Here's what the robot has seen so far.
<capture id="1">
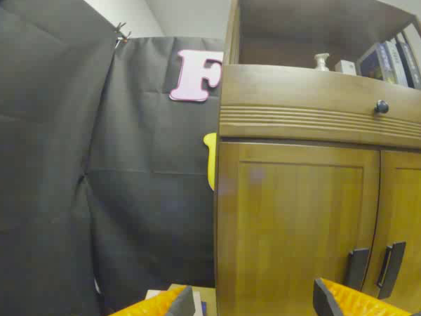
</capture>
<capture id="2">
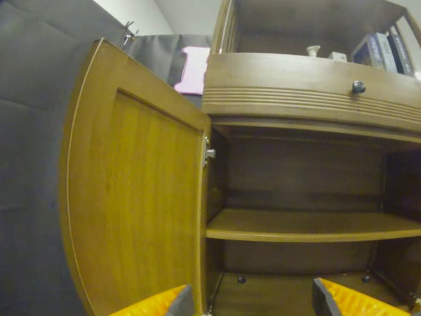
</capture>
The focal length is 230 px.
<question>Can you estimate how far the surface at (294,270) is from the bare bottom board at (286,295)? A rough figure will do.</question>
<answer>16 cm.</answer>
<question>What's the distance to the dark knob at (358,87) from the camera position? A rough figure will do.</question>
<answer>34 cm.</answer>
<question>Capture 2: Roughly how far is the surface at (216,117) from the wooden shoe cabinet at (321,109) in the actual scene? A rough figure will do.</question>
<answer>19 cm.</answer>
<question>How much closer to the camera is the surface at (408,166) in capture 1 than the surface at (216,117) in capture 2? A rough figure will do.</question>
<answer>18 cm.</answer>
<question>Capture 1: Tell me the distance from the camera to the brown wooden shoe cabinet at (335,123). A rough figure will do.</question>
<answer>25 cm.</answer>
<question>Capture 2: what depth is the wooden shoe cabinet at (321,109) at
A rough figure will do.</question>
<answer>37 cm.</answer>
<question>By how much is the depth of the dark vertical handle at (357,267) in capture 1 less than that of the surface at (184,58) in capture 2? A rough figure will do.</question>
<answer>91 cm.</answer>
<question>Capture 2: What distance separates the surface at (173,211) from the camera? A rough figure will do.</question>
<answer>30 cm.</answer>
